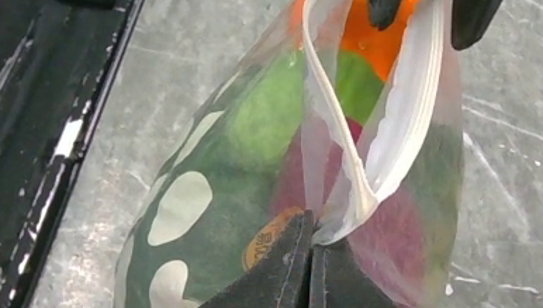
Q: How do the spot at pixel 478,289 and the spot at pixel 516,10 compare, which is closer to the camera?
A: The spot at pixel 478,289 is nearer.
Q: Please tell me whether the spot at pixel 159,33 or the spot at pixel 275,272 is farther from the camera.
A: My answer is the spot at pixel 159,33.
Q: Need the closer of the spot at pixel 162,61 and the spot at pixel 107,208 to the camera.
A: The spot at pixel 107,208 is closer to the camera.
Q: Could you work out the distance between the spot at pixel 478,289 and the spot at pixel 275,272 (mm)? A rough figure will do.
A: Roughly 325mm in a straight line.
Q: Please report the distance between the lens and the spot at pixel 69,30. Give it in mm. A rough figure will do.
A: Around 482mm.
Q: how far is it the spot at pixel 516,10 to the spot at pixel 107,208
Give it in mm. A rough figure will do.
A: It's about 377mm.
